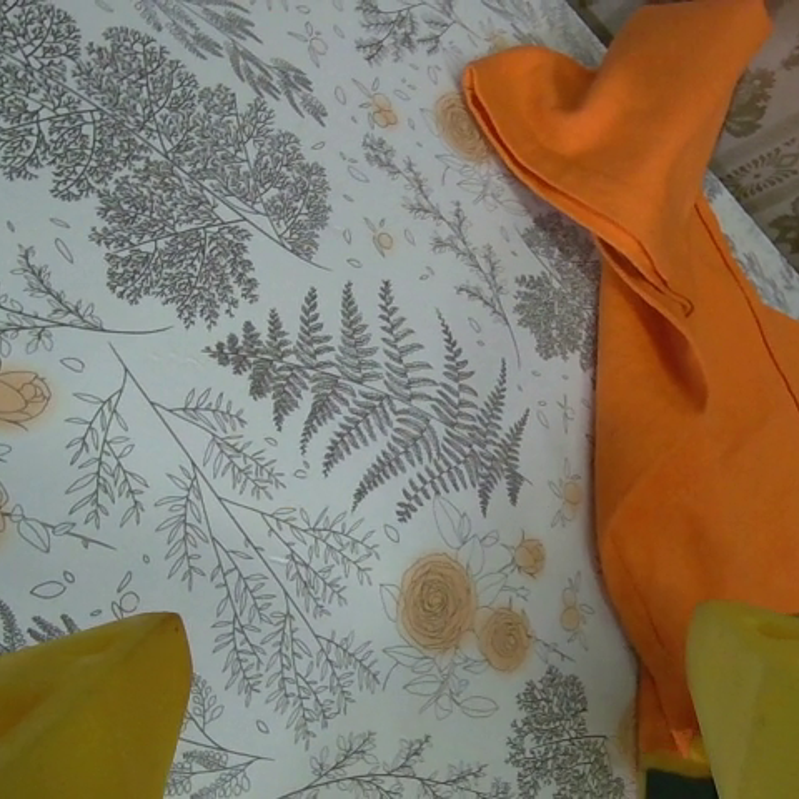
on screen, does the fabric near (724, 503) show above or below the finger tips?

Above

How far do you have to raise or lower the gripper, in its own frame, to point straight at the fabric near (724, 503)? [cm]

Down: 16.1 centimetres

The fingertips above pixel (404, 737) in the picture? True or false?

True

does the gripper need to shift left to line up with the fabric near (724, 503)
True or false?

False

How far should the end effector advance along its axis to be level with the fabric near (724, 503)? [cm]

26.4 centimetres

